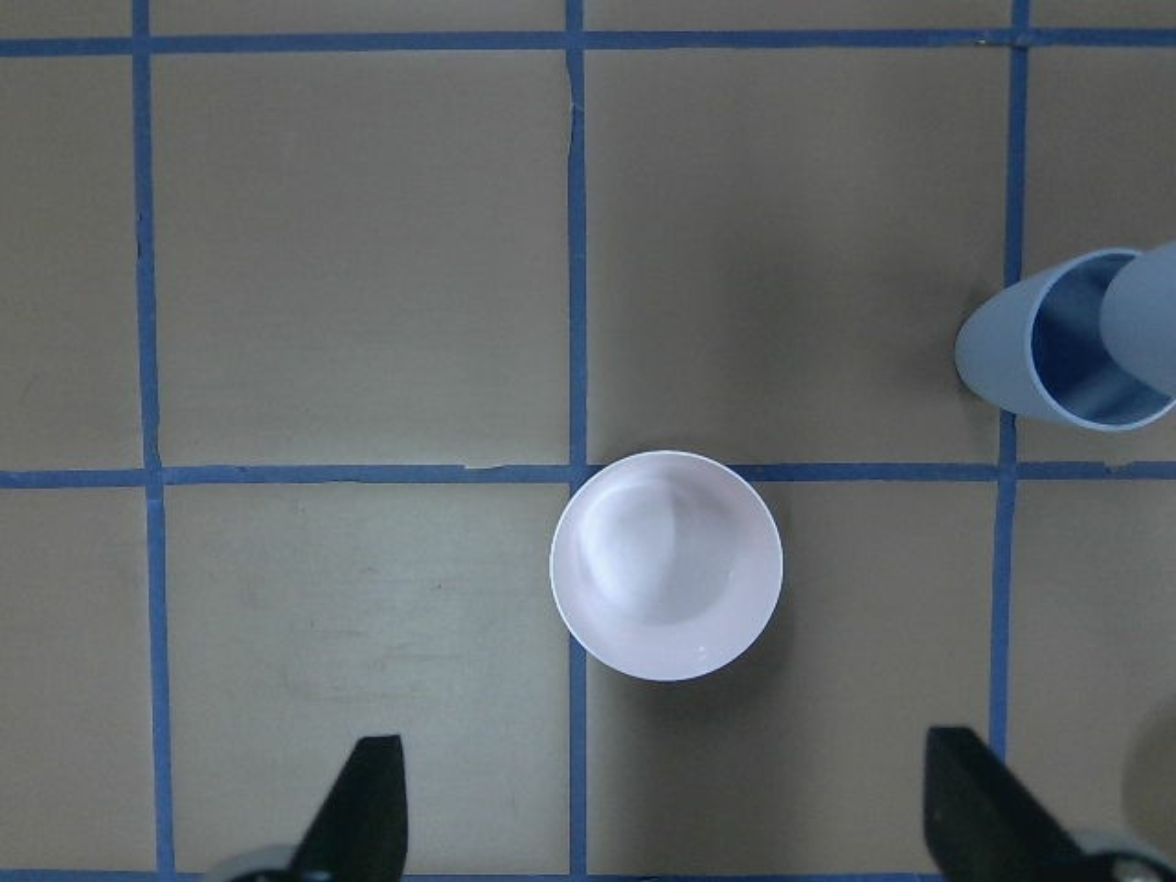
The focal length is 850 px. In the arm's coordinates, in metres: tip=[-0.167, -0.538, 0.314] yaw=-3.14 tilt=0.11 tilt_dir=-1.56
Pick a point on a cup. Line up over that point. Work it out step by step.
Cup: pixel (1136, 320)
Spot straight below the gripper: (621, 544)
Gap right in the picture ~ 0.204 m
Gap up in the picture ~ 0.103 m
Picture right, in the arm's axes = (cos(yaw), sin(yaw)) = (cos(-3.14), sin(-3.14)) = (-1.000, -0.002)
Picture up, in the arm's axes = (-sin(yaw), cos(yaw)) = (0.002, -1.000)
Move = gap right * picture right + gap up * picture up = 0.204 * (-1.000, -0.002) + 0.103 * (0.002, -1.000) = (-0.204, -0.103) m
Target = tip + move = (-0.167, -0.538) + (-0.204, -0.103) = (-0.371, -0.641) m
Distance to move = sqrt((-0.204)**2 + (-0.103)**2) = 0.229 m
Lined up before the move (within 0.02 m)? 0.229 >= 0.02, so no
